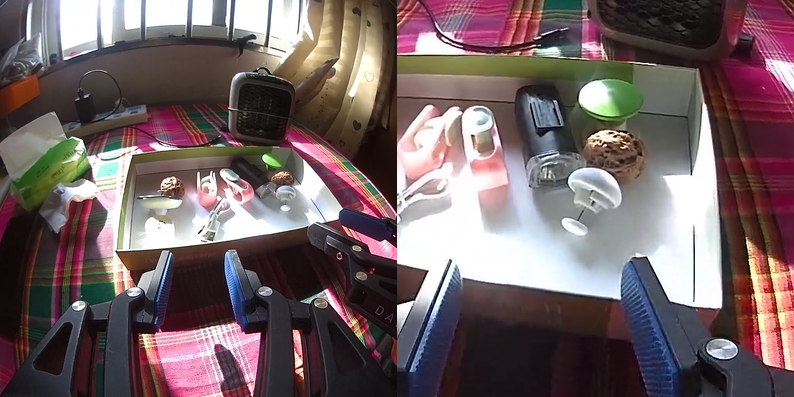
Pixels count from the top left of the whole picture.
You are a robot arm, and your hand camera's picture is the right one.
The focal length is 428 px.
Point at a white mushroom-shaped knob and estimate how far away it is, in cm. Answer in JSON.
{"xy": [595, 189], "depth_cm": 18.8}
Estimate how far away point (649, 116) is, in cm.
25.0
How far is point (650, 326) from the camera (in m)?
0.089
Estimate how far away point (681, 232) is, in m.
0.189
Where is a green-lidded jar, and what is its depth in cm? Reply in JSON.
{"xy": [608, 105], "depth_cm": 21.2}
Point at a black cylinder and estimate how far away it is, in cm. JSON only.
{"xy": [546, 136], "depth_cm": 21.3}
